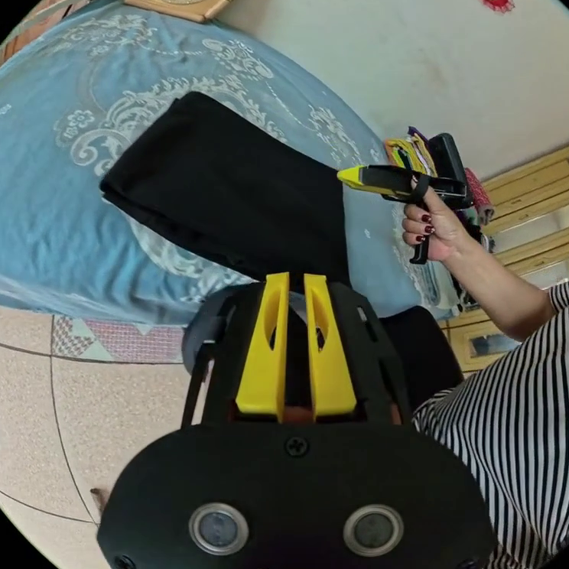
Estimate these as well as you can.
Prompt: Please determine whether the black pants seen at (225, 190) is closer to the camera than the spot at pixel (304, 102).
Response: Yes

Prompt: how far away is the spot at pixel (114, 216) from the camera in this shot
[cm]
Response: 18.0cm

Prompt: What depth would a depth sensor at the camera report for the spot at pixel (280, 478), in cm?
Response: 4.0cm

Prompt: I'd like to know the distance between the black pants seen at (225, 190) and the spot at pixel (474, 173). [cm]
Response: 205.5cm

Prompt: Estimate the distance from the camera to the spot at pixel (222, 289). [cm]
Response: 26.2cm

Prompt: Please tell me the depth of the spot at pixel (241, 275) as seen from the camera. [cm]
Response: 26.2cm

